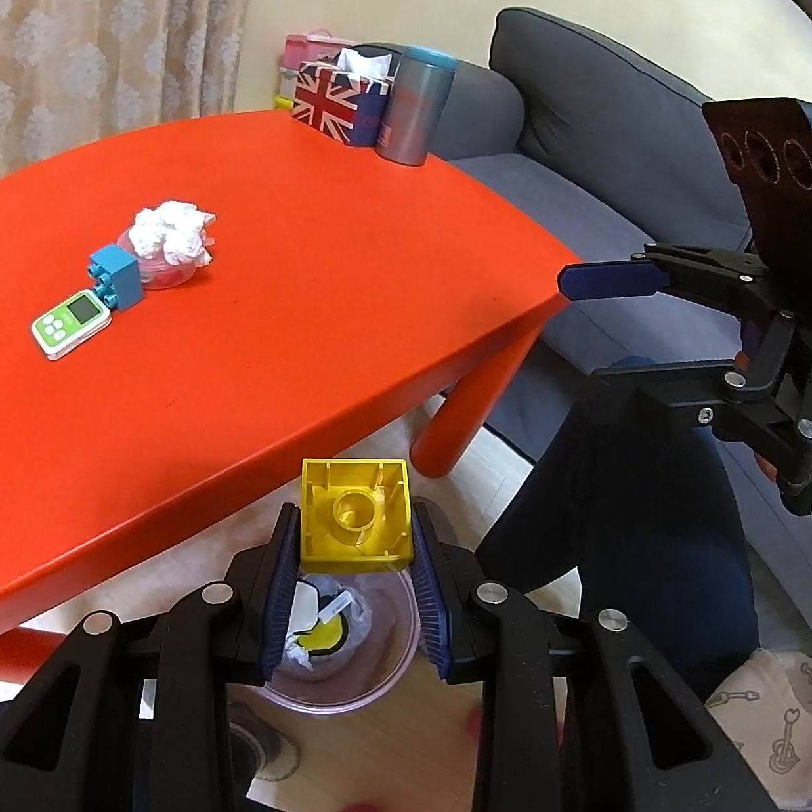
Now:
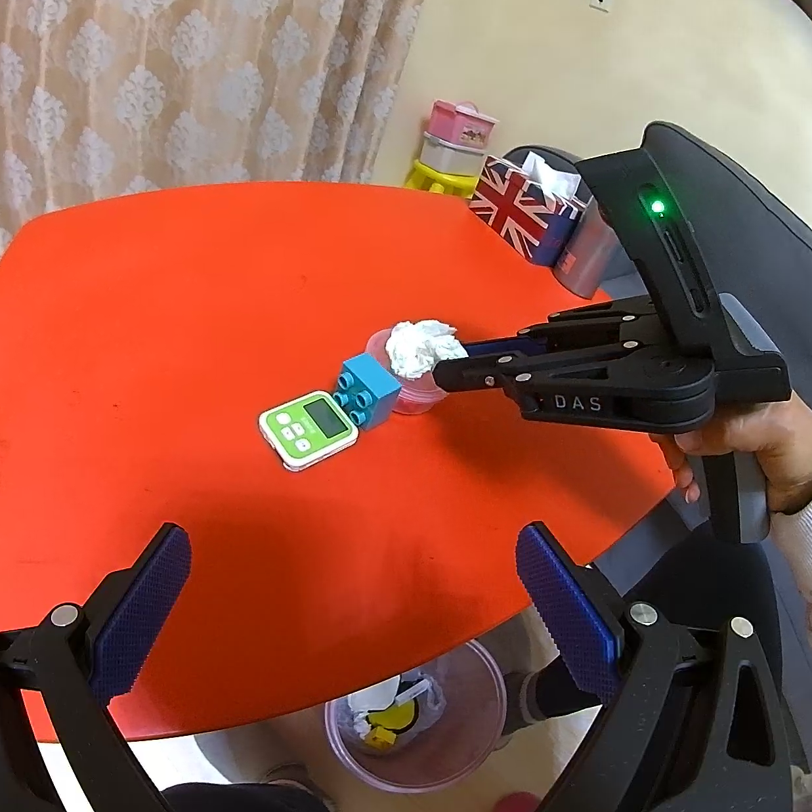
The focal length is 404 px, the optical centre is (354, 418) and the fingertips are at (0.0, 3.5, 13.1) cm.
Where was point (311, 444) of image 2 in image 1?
[66, 332]
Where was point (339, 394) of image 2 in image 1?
[96, 287]
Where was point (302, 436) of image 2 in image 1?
[60, 328]
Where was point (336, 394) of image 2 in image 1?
[94, 287]
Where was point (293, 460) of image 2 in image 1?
[51, 349]
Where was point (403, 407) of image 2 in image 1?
[157, 283]
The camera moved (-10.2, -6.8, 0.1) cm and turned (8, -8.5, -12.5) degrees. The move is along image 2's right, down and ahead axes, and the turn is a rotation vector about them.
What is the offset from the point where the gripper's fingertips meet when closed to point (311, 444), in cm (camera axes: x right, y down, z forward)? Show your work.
Match in image 1: (66, 332)
Lens distortion: too large to triangulate
Estimated depth ≈ 21.7 cm
Right of the camera = (x - centre x) · depth / focal length = (311 - 354) · 21.7 / 404 = -2.3 cm
Down from the camera = (y - centre y) · depth / focal length = (444 - 418) · 21.7 / 404 = 1.4 cm
From the fingertips = (right, down, depth) - fingertips = (-2.3, 1.4, 21.7) - (0.0, 3.5, 13.1) = (-2.3, -2.1, 8.6) cm
Between the fingers? no
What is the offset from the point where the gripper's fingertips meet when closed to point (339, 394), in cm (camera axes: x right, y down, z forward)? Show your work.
Match in image 1: (96, 287)
Lens distortion: too large to triangulate
Estimated depth ≈ 23.7 cm
Right of the camera = (x - centre x) · depth / focal length = (339 - 354) · 23.7 / 404 = -0.9 cm
Down from the camera = (y - centre y) · depth / focal length = (394 - 418) · 23.7 / 404 = -1.4 cm
From the fingertips = (right, down, depth) - fingertips = (-0.9, -1.4, 23.7) - (0.0, 3.5, 13.1) = (-0.9, -4.9, 10.6) cm
Between the fingers? no
